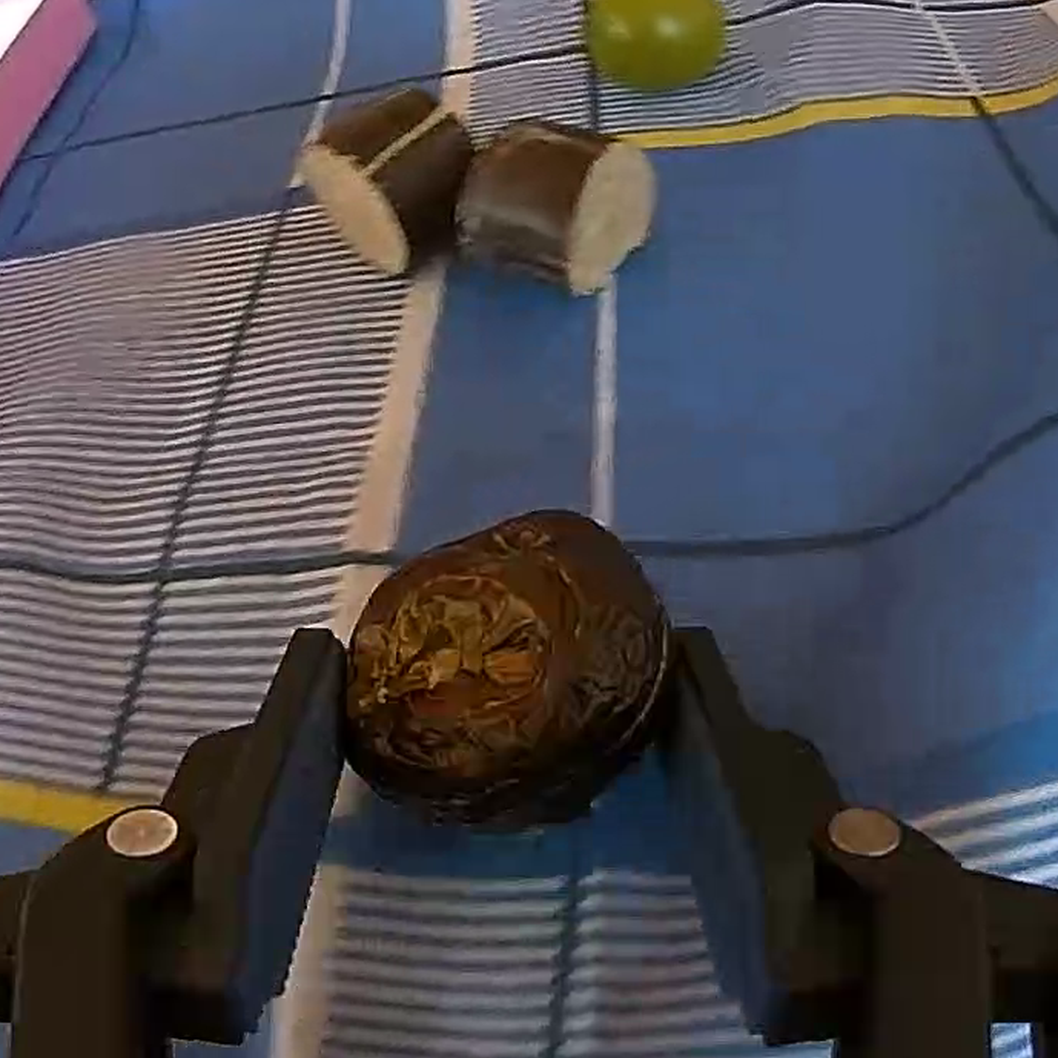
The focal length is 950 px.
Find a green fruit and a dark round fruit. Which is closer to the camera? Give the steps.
Green fruit: at (651, 17), depth ≈ 20.8 cm
Dark round fruit: at (515, 661), depth ≈ 10.2 cm
Depths: 10.2 < 20.8
Closer to the camera: dark round fruit
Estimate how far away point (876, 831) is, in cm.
7.6
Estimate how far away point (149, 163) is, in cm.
25.9
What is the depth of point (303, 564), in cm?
15.6
